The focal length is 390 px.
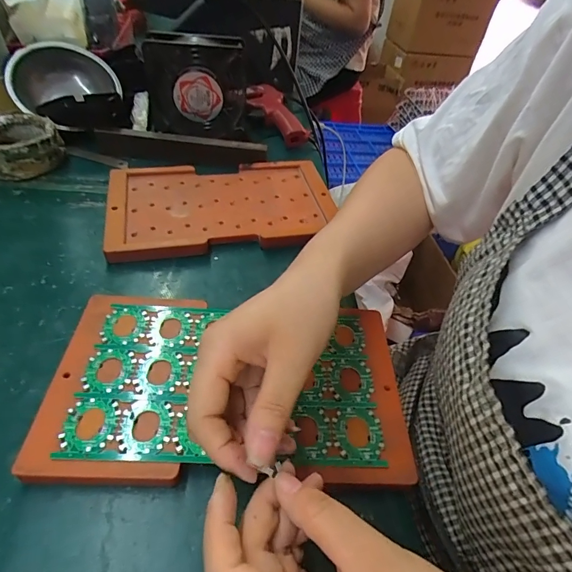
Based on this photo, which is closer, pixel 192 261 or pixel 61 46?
pixel 192 261

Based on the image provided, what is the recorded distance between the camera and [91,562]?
8.34 inches

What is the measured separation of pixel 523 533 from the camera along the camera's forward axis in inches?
6.42

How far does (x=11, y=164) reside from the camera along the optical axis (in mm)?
422

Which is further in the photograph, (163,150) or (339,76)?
(339,76)

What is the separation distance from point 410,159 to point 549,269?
181 mm

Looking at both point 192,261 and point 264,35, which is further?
point 264,35

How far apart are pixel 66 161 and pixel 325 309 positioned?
40.0 centimetres

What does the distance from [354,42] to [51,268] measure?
136.1 centimetres

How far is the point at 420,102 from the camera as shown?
4.274 ft

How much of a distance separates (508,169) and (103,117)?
0.449 metres

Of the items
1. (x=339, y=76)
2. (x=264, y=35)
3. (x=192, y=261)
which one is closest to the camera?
(x=192, y=261)

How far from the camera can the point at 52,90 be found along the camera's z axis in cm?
50.6

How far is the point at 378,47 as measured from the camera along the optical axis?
7.162ft

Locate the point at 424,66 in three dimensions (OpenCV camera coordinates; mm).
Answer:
(847, -1341, 2404)

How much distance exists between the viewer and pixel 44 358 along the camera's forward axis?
29.0 centimetres

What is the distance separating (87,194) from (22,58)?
0.654 feet

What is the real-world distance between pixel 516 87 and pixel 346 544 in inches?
10.26

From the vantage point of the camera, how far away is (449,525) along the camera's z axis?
27.2 cm

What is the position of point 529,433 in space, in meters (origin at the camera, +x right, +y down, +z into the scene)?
(0.114, 0.069, 0.184)

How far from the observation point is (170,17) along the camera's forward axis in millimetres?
572

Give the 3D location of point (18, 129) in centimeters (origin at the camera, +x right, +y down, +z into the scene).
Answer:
(-31.4, -18.4, 46.1)

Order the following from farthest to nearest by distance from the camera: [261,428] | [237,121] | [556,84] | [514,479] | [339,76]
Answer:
[339,76] → [237,121] → [556,84] → [261,428] → [514,479]
